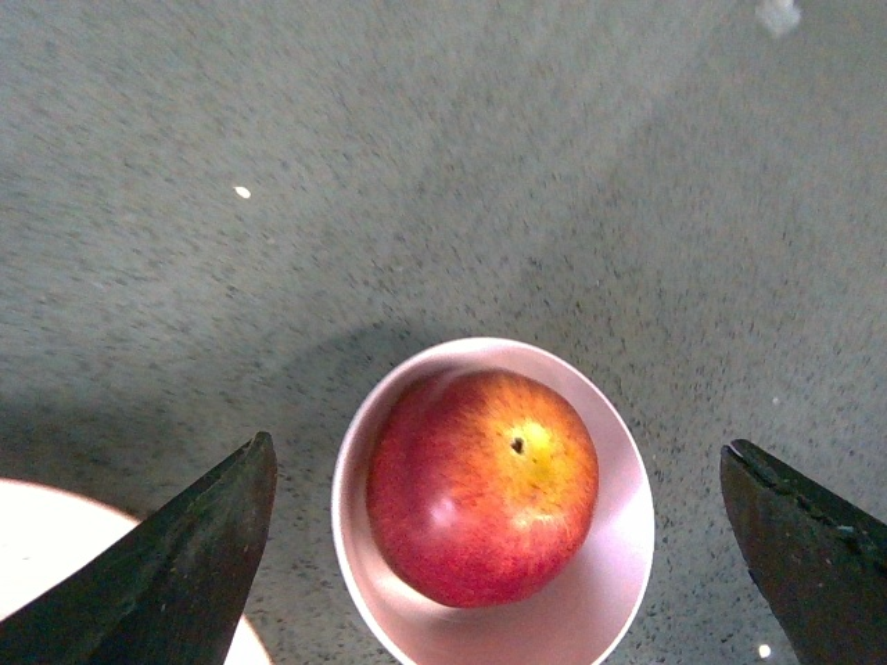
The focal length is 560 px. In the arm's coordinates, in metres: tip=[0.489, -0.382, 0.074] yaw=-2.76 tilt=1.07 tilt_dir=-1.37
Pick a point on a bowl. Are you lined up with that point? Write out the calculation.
Bowl: at (574, 622)
Spot straight below the gripper: (393, 526)
Error right in the image ≈ 0.072 m
Error up in the image ≈ -0.022 m
Image right, in the arm's axes = (cos(yaw), sin(yaw)) = (cos(-2.76), sin(-2.76)) = (-0.928, -0.372)
Image up, in the arm's axes = (-sin(yaw), cos(yaw)) = (0.372, -0.928)
Move = error right · image right + error up · image up = 0.072 · (-0.928, -0.372) + (-0.022) · (0.372, -0.928) = (-0.075, -0.006) m
Goal = tip + move = (0.489, -0.382) + (-0.075, -0.006) = (0.414, -0.388) m
Length of the move = √((-0.075)² + (-0.006)²) = 0.075 m
Lined up (within 0.02 m)? 0.075 ≥ 0.02, so no
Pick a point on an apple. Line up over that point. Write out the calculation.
Apple: at (481, 481)
Spot straight below the gripper: (393, 526)
Error right in the image ≈ 0.019 m
Error up in the image ≈ 0.010 m
Image right, in the arm's axes = (cos(yaw), sin(yaw)) = (cos(-2.76), sin(-2.76)) = (-0.928, -0.372)
Image up, in the arm's axes = (-sin(yaw), cos(yaw)) = (0.372, -0.928)
Move = error right · image right + error up · image up = 0.019 · (-0.928, -0.372) + 0.010 · (0.372, -0.928) = (-0.014, -0.016) m
Goal = tip + move = (0.489, -0.382) + (-0.014, -0.016) = (0.475, -0.398) m
Length of the move = √((-0.014)² + (-0.016)²) = 0.021 m
Lined up before moving (within 0.02 m)? 0.021 ≥ 0.02, so no
